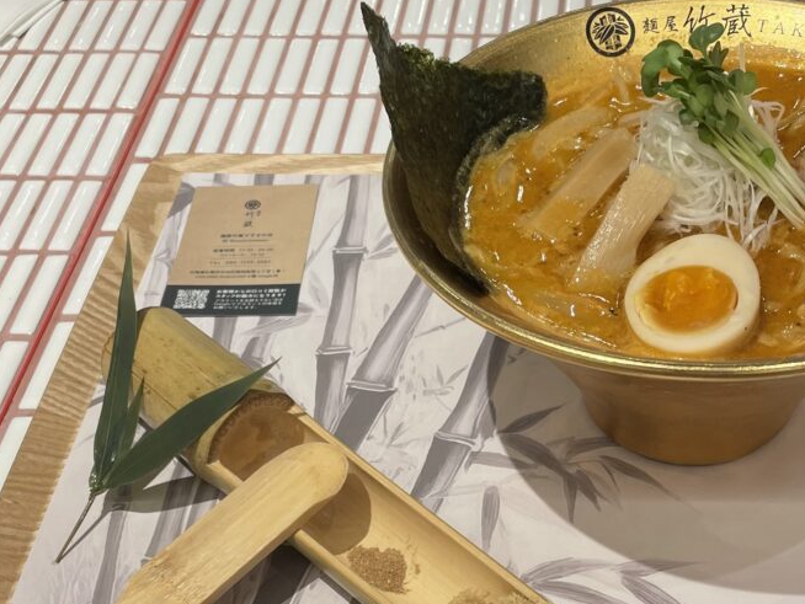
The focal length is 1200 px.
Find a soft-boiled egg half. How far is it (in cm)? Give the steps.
Location: (696, 297)
Edges: (625, 316), (760, 277)
Apparent size = √((760 − 625)² + (316 − 277)²) = 141 px
Actual size ≈ 4.1 cm
Distance = focal length × actual size / apparent size = 1200 × 4.1 / 141 = 34.9 cm
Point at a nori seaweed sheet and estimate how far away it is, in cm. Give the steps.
Location: (447, 128)
Edges: (371, 7), (476, 287)
Apparent size = √((476 − 371)² + (287 − 7)²) = 299 px
Actual size ≈ 9.8 cm
Distance = focal length × actual size / apparent size = 1200 × 9.8 / 299 = 39.3 cm
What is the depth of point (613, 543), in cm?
39.5
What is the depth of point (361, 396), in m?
0.443
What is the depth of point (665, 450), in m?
0.408
